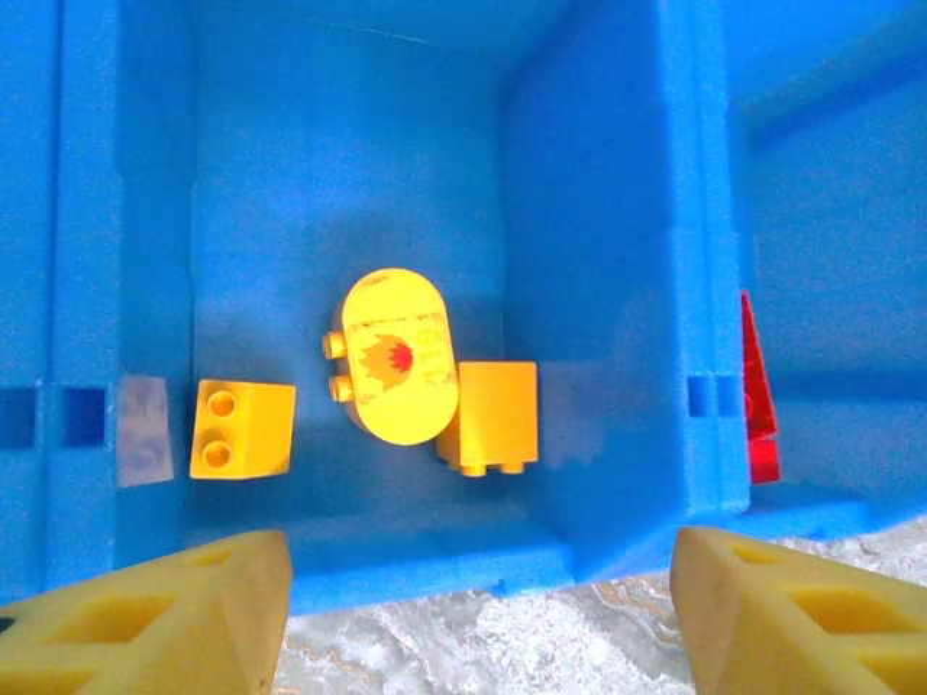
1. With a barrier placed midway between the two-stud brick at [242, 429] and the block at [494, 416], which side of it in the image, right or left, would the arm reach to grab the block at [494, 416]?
right
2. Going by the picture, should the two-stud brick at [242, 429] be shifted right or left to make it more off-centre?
left
